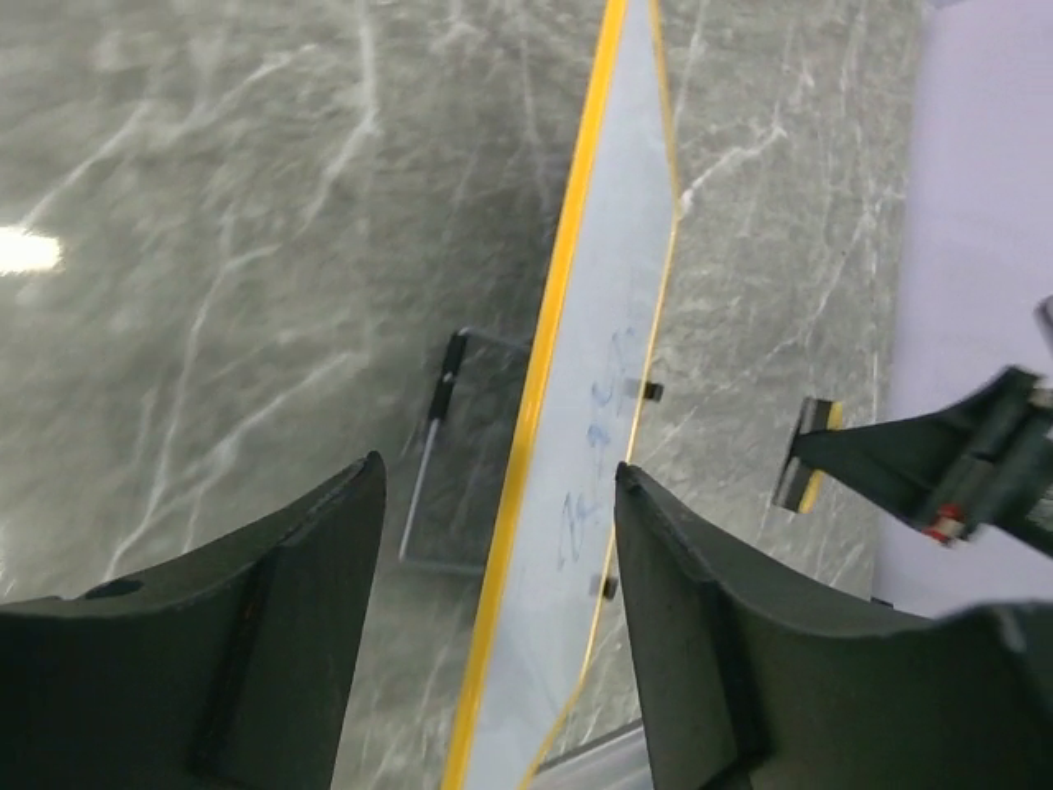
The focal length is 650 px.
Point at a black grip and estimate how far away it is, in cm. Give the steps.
Pixel: (458, 341)
Edges: (435, 418), (460, 333)
Size in the image = √((460 − 435)² + (418 − 333)²) = 89 px
Real size ≈ 5.5 cm
Depth = focal length × real size / size in the image = 650 × 5.5 / 89 = 40.2 cm
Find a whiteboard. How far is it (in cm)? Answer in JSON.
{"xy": [579, 410], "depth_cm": 26.8}
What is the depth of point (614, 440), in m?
0.382
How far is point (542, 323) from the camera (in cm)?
20.8
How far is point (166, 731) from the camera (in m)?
0.066
